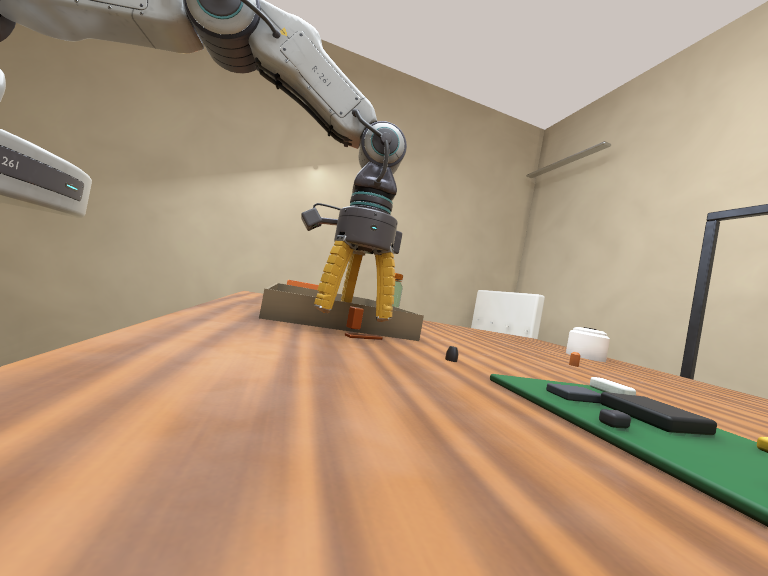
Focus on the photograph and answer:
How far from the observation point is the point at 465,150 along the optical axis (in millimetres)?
2365

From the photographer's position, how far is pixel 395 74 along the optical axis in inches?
86.20

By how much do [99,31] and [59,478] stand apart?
1.923 feet

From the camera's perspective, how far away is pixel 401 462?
136mm

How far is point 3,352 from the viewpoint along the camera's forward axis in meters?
1.648

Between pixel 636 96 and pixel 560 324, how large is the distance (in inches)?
56.39

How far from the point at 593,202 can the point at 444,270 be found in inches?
40.92

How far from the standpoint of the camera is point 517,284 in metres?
2.536

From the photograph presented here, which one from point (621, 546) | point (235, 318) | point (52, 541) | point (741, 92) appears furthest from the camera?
point (741, 92)

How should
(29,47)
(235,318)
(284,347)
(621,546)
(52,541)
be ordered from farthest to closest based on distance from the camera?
1. (29,47)
2. (235,318)
3. (284,347)
4. (621,546)
5. (52,541)

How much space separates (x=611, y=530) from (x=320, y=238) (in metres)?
2.079

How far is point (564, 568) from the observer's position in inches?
3.67

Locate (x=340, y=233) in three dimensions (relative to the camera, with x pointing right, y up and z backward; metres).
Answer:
(-0.061, 0.077, -0.442)

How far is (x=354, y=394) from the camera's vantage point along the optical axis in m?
0.211

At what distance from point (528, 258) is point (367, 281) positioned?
1.300m

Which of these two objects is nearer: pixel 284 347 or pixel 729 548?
pixel 729 548

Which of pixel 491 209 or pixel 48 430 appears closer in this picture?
pixel 48 430

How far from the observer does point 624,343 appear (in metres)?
1.669

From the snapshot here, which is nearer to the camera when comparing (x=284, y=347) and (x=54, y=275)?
(x=284, y=347)

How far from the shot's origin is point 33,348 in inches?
66.25

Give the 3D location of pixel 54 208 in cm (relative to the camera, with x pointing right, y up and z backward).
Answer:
(-50.8, 12.3, -48.3)

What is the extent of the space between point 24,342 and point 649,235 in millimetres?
3364

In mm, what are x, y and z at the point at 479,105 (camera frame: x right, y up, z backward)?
(727, 1390, -2384)
